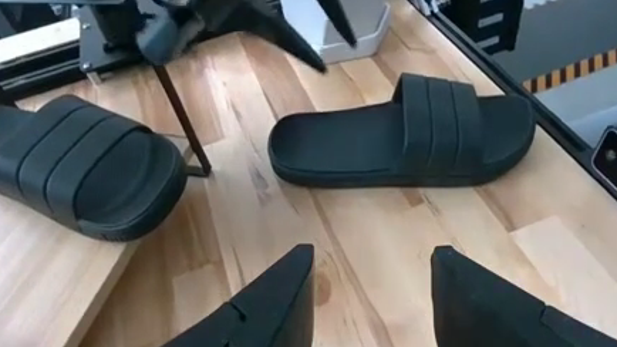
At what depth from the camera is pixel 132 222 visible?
34.4 cm

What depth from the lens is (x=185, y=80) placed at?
590 millimetres

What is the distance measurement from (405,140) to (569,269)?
0.162 meters

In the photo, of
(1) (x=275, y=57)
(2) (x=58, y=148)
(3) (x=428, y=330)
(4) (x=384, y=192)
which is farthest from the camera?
(1) (x=275, y=57)

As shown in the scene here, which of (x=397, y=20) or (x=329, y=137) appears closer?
(x=329, y=137)

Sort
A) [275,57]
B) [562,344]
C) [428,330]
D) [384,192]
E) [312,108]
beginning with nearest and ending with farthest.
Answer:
[562,344] → [428,330] → [384,192] → [312,108] → [275,57]

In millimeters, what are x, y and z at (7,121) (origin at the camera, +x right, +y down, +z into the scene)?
(-276, -47, 440)

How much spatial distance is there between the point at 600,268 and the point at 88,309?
1.249 feet

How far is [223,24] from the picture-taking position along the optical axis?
32.0 centimetres

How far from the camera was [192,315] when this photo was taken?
365mm

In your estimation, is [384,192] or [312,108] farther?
[312,108]

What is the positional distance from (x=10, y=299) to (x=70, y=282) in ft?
0.149

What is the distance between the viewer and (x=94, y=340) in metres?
0.363

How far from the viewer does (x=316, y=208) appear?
0.417 m

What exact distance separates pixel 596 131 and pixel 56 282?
1.616 feet

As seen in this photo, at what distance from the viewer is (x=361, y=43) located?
0.547m

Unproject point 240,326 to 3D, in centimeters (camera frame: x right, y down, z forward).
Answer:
(-1.0, 2.2, 6.7)

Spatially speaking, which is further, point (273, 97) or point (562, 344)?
point (273, 97)

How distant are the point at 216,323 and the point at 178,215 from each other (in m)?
0.385

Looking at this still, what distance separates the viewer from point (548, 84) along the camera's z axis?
174.2cm

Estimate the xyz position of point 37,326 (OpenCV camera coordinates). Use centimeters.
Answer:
(-19.2, 10.9, 33.4)

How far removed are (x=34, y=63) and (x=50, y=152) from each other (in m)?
0.359

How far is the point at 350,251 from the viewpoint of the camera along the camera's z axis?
0.380m
